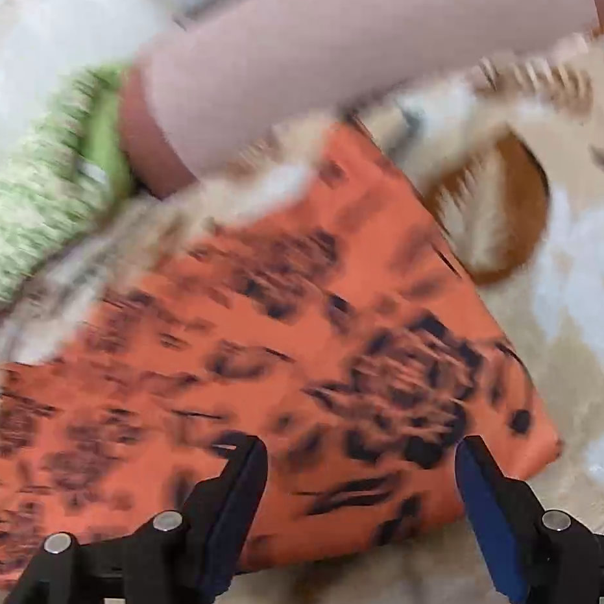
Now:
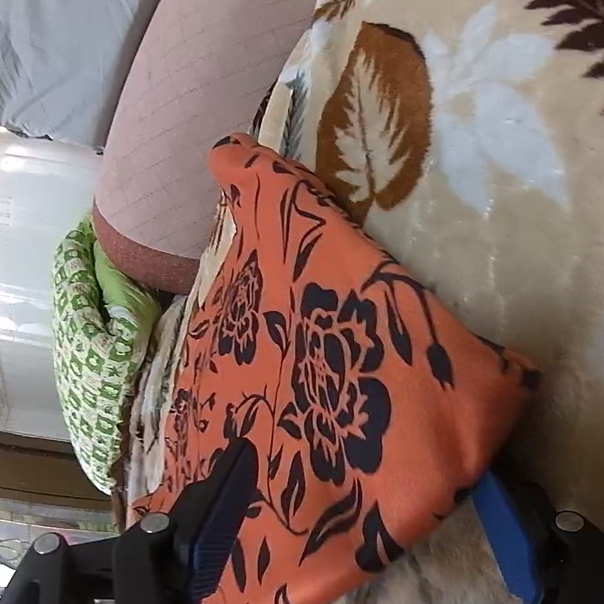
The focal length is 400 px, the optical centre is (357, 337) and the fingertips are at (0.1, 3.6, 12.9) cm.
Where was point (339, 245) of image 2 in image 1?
[468, 303]
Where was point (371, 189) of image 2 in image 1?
[459, 258]
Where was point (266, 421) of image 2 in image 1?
[283, 380]
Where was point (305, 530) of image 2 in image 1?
[311, 492]
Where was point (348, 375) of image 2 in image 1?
[437, 394]
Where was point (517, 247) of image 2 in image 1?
[563, 373]
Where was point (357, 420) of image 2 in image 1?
[435, 428]
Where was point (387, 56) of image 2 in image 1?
[518, 173]
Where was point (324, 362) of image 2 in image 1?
[415, 373]
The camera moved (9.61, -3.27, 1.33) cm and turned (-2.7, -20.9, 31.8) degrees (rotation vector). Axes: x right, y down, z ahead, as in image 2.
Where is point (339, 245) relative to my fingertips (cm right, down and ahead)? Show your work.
Same point in image 1: (468, 303)
Lens distortion: small
Corrected for the turn = (468, 303) rotated by (2.7, 20.9, -31.8) degrees = (594, 169)
Shift in x = 594 − 339 = 255 px
Pixels from centre = 594 − 357 = 237 px
Depth = (focal length × move right − pixels from centre × move ahead) ÷ shift = (400 × 9.61 − 237 × 1.33) ÷ 255 = (3844 − 315.21) ÷ 255 = 3528.79 ÷ 255 = 13.8 cm
Right of the camera = (x − centre x) × depth ÷ focal length = (339 − 357) × 13.8 ÷ 400 = -0.6 cm
Down from the camera = (y − centre y) × depth ÷ focal length = (245 − 337) × 13.8 ÷ 400 = -3.2 cm
From the fingertips = (right, down, depth) − fingertips = (-0.6, -3.2, 13.8) − (0.1, 3.6, 12.9) = (-0.7, -6.8, 0.9) cm
Between the fingers? no
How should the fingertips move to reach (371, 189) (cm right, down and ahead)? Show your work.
Same point in image 1: (459, 258)
Lens distortion: small
Corrected for the turn = (459, 258) rotated by (2.7, 20.9, -31.8) degrees = (555, 132)
Shift in x = 555 − 371 = 184 px
Pixels from centre = 555 − 357 = 198 px
Depth = (focal length × move right − pixels from centre × move ahead) ÷ shift = (400 × 9.61 − 198 × 1.33) ÷ 184 = (3844 − 263.34) ÷ 184 = 3580.66 ÷ 184 = 19.5 cm
Right of the camera ≈ 0.7 cm
Down from the camera ≈ -7.6 cm
From the fingertips = (right, down, depth) − fingertips = (0.7, -7.6, 19.5) − (0.1, 3.6, 12.9) = (0.6, -11.2, 6.6) cm
Between the fingers? no
